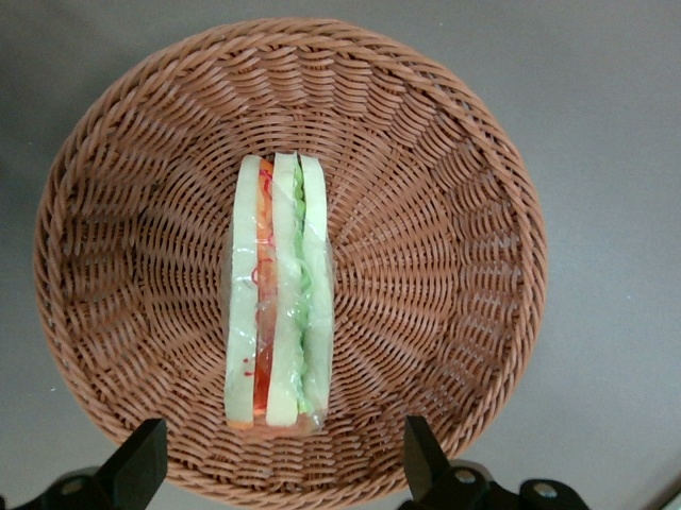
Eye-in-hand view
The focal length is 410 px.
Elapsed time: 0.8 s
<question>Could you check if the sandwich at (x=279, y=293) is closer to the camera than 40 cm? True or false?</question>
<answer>true</answer>
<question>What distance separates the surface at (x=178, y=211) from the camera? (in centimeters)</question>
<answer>26.6 cm.</answer>
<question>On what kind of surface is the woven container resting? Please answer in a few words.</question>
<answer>A plain grey surface</answer>
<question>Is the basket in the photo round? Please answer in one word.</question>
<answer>Yes</answer>
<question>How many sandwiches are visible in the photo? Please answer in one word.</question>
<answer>One</answer>
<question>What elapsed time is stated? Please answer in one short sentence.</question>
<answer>The stated elapsed time is 0.8 s.</answer>
